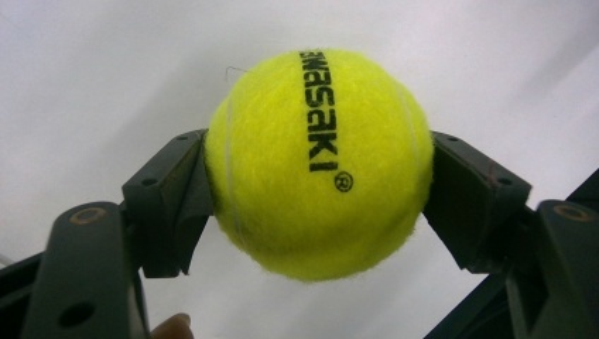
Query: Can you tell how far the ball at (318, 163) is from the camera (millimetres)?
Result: About 62 millimetres
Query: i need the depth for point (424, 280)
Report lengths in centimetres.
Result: About 19.7 centimetres
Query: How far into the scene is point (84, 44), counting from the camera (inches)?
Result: About 5.3 inches
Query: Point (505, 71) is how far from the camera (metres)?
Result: About 0.170 metres
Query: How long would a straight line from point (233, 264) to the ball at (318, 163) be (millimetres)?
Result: About 130 millimetres
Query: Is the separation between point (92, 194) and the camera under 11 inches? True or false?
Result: True
